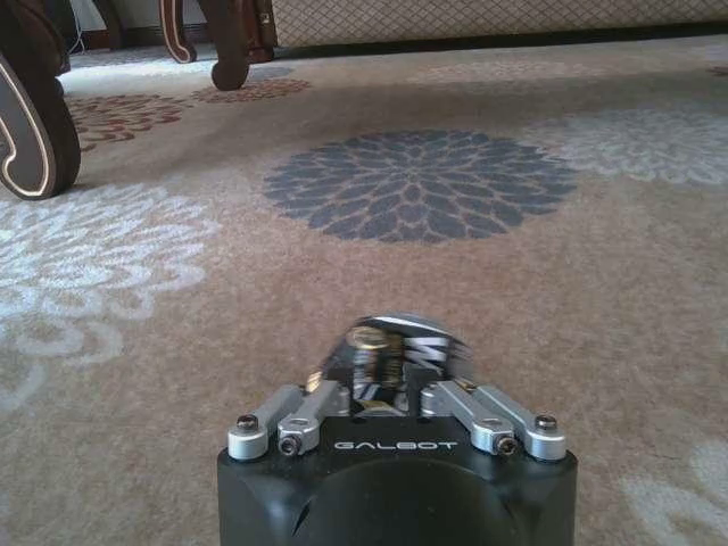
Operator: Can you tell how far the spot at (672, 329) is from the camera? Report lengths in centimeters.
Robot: 29.0 centimeters.
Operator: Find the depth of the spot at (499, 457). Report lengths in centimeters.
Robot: 12.3 centimeters.
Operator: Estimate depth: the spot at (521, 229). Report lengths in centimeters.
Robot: 41.7 centimeters.
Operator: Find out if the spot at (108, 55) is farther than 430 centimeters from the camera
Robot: No.
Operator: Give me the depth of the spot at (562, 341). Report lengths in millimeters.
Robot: 288 millimeters.
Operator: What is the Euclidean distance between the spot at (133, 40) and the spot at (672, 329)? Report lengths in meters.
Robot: 2.774 meters.
